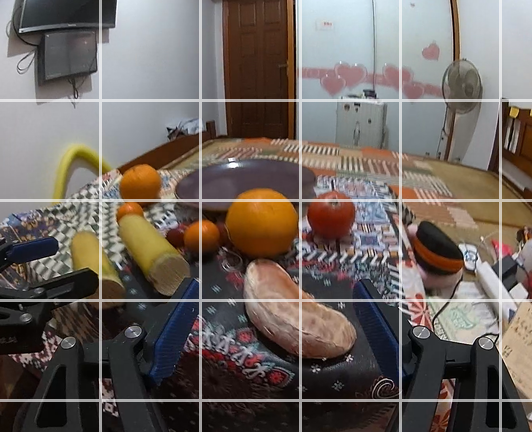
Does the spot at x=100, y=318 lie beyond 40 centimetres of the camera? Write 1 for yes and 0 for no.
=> 0
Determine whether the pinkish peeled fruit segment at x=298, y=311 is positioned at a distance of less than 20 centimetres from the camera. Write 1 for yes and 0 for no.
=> 1
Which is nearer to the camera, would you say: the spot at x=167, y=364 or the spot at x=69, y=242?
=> The spot at x=167, y=364, by the look of it.
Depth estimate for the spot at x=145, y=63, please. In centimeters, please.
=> 146.6 centimetres or so.
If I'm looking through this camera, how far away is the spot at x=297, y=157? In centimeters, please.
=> That's 111.3 centimetres.
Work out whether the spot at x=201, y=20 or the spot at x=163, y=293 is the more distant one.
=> the spot at x=201, y=20
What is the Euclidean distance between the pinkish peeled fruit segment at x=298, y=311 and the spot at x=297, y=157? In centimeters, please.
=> Just about 103.4 centimetres.
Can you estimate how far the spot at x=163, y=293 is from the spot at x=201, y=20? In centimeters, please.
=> ~292.9 centimetres
